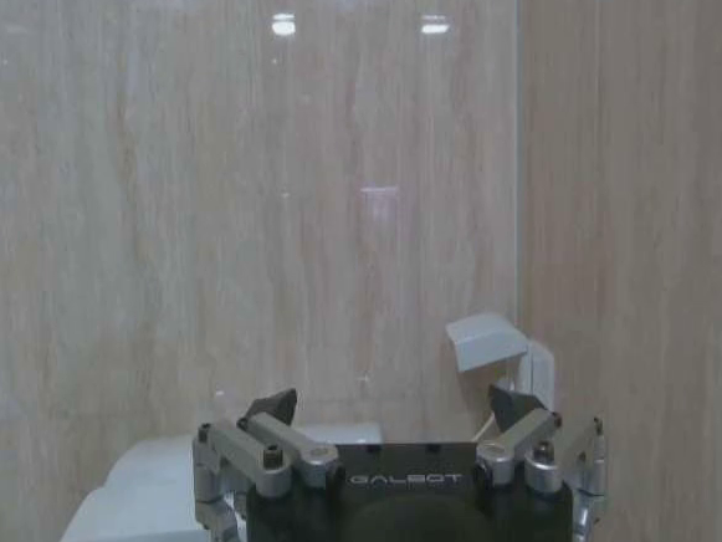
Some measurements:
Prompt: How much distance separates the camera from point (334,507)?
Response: 11.8 cm

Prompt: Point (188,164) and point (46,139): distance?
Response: 23.7 cm

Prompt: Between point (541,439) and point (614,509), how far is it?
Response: 42.1 cm

